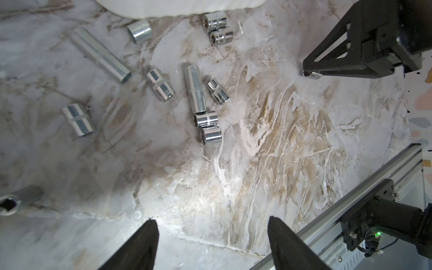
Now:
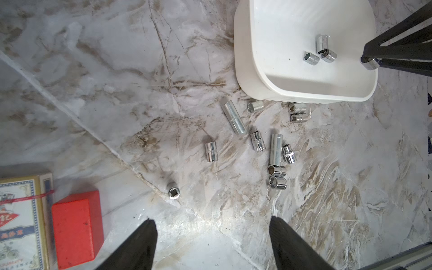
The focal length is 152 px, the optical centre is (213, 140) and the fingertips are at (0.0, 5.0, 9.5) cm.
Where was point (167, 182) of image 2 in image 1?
[17, 189]
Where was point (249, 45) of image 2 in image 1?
out of view
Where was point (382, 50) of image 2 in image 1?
out of view
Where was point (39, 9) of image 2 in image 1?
out of view
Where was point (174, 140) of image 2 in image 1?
[4, 122]
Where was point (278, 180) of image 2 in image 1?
[208, 131]
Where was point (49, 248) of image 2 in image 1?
out of view
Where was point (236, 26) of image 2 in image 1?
out of view
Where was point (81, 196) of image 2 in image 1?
out of view
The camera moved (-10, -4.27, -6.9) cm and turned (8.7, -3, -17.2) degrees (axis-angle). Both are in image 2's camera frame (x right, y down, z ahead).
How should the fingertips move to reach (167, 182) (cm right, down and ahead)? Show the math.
Same point in image 1: (17, 189)
Lens distortion: small
With the camera's turn undone = (17, 189) rotated by (-8.7, 3, 17.2) degrees = (23, 153)
Parallax in x = 23 - 167 = -144 px
Pixels from centre = 23 - 213 = -190 px
Depth = (focal length * move right - pixels from centre * move ahead) / parallax = (152 * (-10) - (-190) * (-6.9)) / (-144) = (-1520 - 1311) / (-144) = -2831 / (-144) = 19.7 cm
Right of the camera ≈ -6.0 cm
Down from the camera ≈ 5.1 cm
Offset = (right, down, depth) - fingertips = (-6.0, 5.1, 19.7) - (0.0, 5.0, 9.5) = (-6.0, 0.1, 10.2) cm
Between the fingers? no
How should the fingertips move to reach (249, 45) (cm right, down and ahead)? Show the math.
Same point in image 1: out of view, so can't triangulate
Depth by eye ≈ 17.5 cm
Right of the camera ≈ 4.1 cm
Down from the camera ≈ -10.3 cm
Offset = (right, down, depth) - fingertips = (4.1, -10.3, 17.5) - (0.0, 5.0, 9.5) = (4.1, -15.3, 8.0) cm
Between the fingers? no
